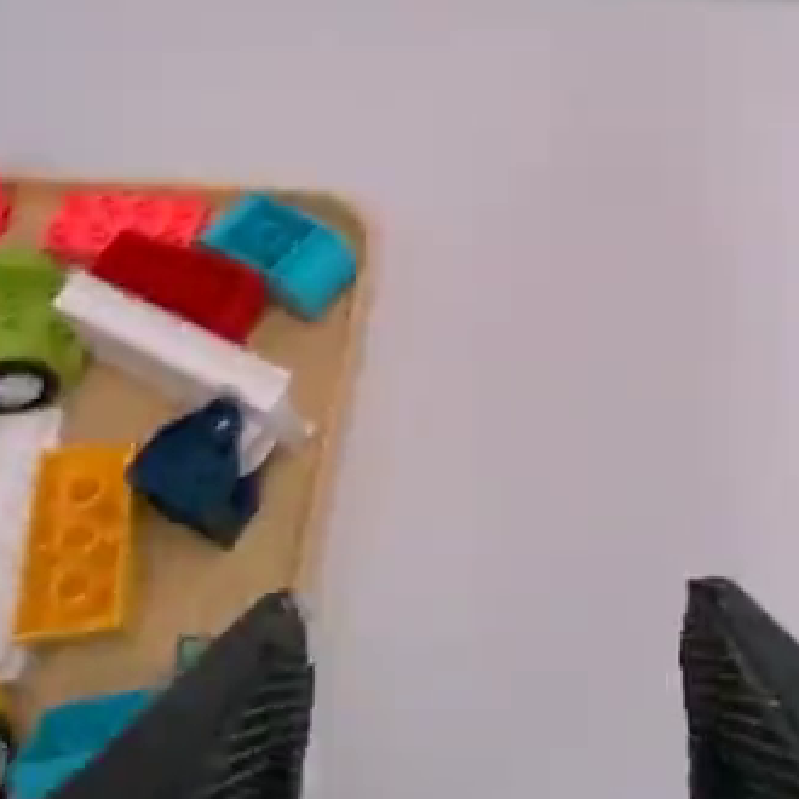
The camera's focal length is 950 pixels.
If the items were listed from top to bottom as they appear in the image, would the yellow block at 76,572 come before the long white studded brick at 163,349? no
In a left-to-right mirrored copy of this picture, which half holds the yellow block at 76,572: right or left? right
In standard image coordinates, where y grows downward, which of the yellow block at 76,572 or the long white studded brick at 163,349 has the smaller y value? the long white studded brick
